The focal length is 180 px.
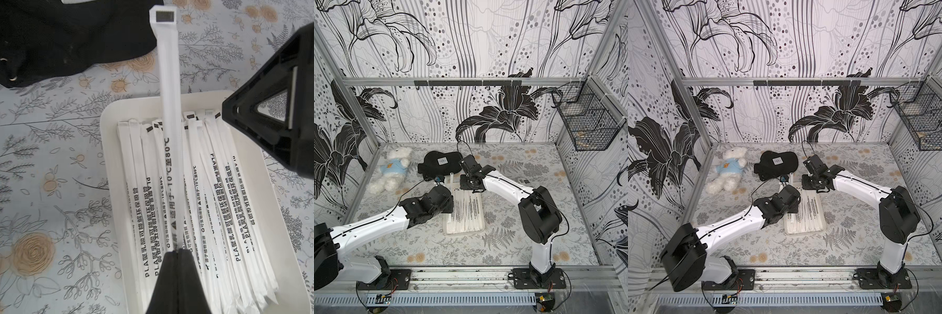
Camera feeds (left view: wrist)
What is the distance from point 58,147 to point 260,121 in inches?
8.47

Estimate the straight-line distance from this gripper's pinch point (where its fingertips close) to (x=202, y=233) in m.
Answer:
0.124

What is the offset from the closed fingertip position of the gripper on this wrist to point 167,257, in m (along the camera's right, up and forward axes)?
(-0.004, 0.005, -0.008)

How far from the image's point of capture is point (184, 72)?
269mm

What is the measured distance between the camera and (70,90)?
9.46 inches

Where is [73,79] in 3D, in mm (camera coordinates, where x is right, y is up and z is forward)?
(-108, 95, 244)

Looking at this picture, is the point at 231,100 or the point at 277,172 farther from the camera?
the point at 277,172

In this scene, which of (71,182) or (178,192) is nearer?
(178,192)

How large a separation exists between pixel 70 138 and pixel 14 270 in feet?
0.444

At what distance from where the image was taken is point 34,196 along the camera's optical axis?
0.206 metres

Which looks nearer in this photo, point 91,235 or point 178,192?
point 178,192

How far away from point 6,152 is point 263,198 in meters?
0.308

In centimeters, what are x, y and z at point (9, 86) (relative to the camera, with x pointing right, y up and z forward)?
(-17.0, 7.7, 22.5)

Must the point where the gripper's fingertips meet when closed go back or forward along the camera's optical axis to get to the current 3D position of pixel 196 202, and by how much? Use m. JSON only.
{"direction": "forward", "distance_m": 0.121}

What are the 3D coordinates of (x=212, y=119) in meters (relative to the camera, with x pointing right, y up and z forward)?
(0.081, 0.050, 0.248)

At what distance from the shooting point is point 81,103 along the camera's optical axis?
238mm

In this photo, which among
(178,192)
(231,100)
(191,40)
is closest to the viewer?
(178,192)

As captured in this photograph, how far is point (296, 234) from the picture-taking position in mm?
229

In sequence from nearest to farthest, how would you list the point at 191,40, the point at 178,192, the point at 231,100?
the point at 178,192, the point at 231,100, the point at 191,40

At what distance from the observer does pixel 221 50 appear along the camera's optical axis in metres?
0.289

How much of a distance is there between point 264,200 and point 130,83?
232 mm

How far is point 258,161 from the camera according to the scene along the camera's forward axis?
21.5 centimetres

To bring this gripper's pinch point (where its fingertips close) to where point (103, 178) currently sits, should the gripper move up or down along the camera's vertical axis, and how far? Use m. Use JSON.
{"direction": "up", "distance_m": 0.026}

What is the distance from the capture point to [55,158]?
0.716 feet

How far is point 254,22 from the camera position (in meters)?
0.316

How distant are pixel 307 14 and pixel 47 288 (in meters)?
0.610

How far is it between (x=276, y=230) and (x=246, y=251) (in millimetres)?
46
